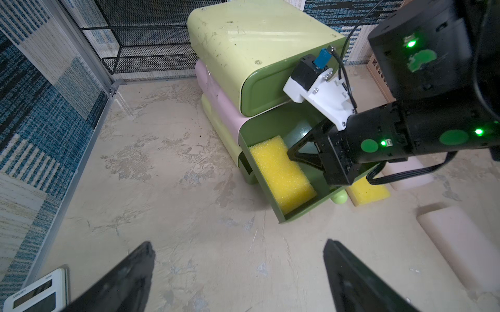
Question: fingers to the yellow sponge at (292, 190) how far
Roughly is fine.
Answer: 20 centimeters

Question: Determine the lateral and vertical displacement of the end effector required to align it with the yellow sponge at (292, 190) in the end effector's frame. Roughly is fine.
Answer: right 8 centimeters; down 9 centimeters

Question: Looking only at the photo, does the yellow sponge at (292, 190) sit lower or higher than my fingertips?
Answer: higher

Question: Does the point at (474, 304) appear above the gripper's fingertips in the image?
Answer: no

